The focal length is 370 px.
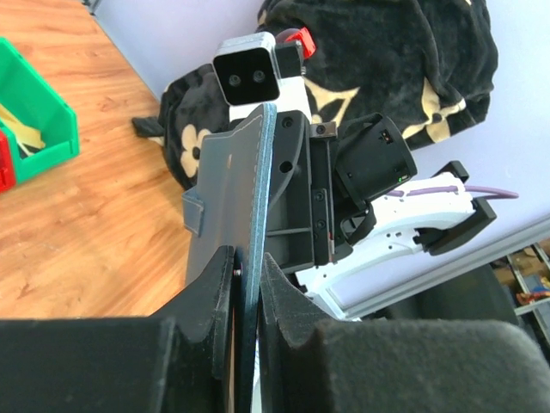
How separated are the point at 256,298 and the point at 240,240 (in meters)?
0.024

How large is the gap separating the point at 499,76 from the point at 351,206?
1.776 feet

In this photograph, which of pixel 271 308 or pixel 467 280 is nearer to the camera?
pixel 271 308

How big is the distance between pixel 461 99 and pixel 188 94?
0.486 metres

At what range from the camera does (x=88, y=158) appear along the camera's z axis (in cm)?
59.7

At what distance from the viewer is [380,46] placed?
1.868 feet

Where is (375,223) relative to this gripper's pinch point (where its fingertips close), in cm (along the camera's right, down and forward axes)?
(11.2, -0.3, 23.7)

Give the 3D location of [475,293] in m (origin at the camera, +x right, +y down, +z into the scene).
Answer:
(1.314, 0.575, 2.512)

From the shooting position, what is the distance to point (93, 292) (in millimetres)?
483

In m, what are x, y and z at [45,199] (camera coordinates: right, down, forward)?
(-0.323, -0.010, 0.499)

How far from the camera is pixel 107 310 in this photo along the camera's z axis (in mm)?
487

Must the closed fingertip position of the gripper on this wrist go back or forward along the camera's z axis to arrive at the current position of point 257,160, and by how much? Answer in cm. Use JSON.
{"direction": "back", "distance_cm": 2.5}

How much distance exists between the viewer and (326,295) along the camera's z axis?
0.958 metres

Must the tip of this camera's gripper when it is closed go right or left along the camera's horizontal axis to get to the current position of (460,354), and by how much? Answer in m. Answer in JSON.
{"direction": "right", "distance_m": 0.027}

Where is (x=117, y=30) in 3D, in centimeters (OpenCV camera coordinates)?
(-39.0, -43.3, 88.7)

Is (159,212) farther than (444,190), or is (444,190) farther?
(159,212)

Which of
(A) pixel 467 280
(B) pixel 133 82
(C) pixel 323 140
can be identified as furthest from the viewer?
(A) pixel 467 280

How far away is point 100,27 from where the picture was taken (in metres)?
0.821

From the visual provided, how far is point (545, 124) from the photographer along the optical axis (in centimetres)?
71.0

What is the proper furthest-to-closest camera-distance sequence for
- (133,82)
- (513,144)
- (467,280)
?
(467,280), (133,82), (513,144)

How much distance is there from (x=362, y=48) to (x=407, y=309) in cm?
221.8

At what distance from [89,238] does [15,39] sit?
0.392 meters

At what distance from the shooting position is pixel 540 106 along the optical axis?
2.303 feet

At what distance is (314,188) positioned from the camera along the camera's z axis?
0.249m

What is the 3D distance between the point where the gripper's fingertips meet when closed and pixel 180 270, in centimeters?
50.9

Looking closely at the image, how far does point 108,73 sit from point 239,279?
0.783 m

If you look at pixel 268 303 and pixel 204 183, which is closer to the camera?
pixel 268 303
